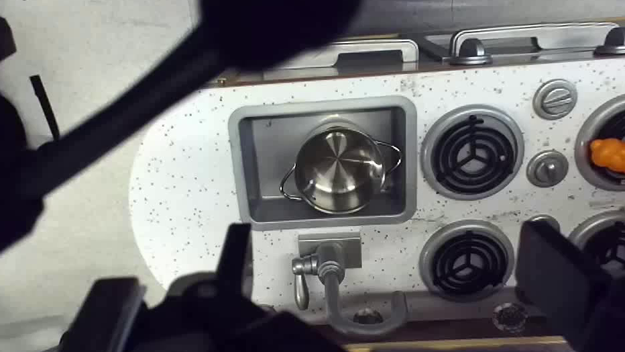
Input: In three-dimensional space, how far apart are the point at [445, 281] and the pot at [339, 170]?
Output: 22.9 cm
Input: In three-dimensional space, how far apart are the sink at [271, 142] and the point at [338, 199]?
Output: 12.9 cm
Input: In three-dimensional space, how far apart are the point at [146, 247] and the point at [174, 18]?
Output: 73.4 cm
